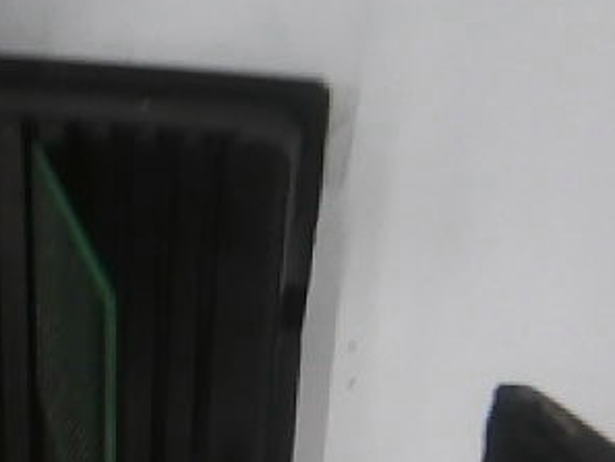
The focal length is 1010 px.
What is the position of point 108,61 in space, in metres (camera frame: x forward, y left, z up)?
(0.230, 0.046, 0.039)

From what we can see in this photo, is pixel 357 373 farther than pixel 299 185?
Yes

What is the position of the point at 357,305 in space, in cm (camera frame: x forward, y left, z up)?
(24.2, -1.2, -1.8)

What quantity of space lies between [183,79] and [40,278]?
5.6cm

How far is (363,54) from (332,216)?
0.04 meters

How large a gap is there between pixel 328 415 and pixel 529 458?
0.481ft

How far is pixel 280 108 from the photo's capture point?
0.729 ft

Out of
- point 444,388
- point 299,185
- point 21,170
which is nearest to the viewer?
point 21,170

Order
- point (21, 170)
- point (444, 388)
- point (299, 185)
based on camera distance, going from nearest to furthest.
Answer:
point (21, 170)
point (299, 185)
point (444, 388)

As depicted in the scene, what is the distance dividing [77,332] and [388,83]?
0.09 metres

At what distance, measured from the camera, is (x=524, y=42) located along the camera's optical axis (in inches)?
8.93

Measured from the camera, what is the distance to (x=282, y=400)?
8.77 inches

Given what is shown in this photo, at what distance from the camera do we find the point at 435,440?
0.25 meters

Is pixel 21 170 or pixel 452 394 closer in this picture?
pixel 21 170

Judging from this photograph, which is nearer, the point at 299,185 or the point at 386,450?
the point at 299,185

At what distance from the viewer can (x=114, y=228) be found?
0.679 feet

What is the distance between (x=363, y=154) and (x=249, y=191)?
41 mm

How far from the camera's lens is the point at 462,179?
234mm

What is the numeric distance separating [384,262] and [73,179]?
3.01 inches

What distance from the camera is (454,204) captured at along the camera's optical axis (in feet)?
0.77

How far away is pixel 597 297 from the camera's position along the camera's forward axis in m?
0.24

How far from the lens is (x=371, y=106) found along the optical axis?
0.23 metres

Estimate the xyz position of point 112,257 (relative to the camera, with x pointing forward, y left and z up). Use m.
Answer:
(0.209, 0.041, -0.006)
